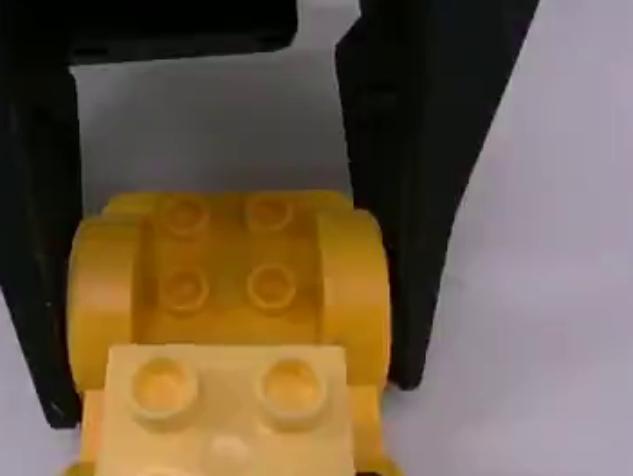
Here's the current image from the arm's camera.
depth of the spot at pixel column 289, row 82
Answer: About 18.8 cm from the camera.
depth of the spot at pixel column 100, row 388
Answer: About 11.6 cm from the camera.
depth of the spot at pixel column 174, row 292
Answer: About 12.2 cm from the camera.
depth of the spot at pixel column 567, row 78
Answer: About 19.5 cm from the camera.
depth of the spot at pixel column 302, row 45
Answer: About 19.5 cm from the camera.
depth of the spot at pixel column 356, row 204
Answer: About 14.9 cm from the camera.
